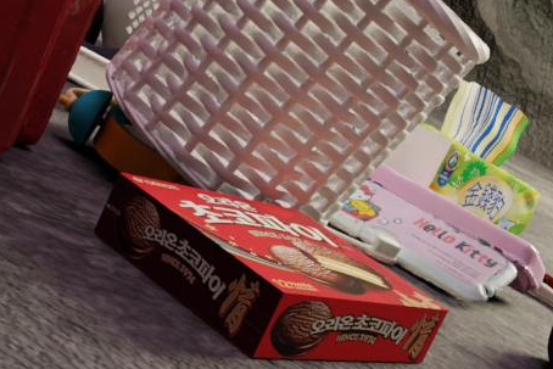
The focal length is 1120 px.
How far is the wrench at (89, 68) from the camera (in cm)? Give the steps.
Opposite edges: (87, 47), (87, 89)
True size across the view ≈ 3.1 cm
Size in the image = 89 - 47 = 42 px
Depth = focal length · true size / size in the image = 1120 · 3.1 / 42 = 82.7 cm
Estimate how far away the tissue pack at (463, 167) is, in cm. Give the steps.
Opposite edges: (403, 141), (533, 213)
True size across the view ≈ 15.5 cm
Size in the image = √((533 - 403)² + (213 - 141)²) = 149 px
Depth = focal length · true size / size in the image = 1120 · 15.5 / 149 = 116.5 cm
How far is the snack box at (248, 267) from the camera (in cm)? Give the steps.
Opposite edges: (119, 176), (414, 364)
True size across the view ≈ 19.6 cm
Size in the image = √((414 - 119)² + (364 - 176)²) = 350 px
Depth = focal length · true size / size in the image = 1120 · 19.6 / 350 = 62.7 cm
